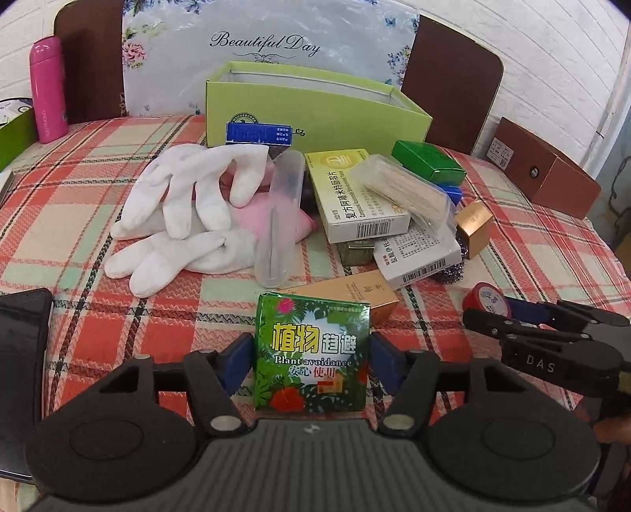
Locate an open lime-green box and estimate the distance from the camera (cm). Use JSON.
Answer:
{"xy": [316, 106], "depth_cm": 30.4}

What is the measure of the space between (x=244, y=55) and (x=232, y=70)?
0.03 metres

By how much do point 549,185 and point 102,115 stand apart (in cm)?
85.4

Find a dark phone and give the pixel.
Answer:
[20,355]

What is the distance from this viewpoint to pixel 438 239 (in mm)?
202

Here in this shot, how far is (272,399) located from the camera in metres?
0.13

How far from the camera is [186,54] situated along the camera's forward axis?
0.35m

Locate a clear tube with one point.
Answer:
[278,225]

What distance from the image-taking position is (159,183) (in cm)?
21.1

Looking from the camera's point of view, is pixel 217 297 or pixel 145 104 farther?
pixel 145 104

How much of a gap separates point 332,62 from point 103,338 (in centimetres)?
48.1

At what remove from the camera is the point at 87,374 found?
13.1 cm

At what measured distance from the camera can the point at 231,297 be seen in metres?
0.20

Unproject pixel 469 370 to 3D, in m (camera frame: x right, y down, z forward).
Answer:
(0.052, 0.034, 0.082)

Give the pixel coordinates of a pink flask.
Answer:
(47, 91)

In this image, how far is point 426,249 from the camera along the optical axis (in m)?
0.21

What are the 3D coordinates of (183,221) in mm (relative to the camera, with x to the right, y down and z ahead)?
(-100, -35, 212)

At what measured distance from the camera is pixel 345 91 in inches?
16.68

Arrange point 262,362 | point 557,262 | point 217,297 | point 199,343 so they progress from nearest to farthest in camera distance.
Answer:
point 262,362
point 199,343
point 217,297
point 557,262

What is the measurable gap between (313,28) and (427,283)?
16.27 inches

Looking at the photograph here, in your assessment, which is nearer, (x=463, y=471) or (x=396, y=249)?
(x=463, y=471)
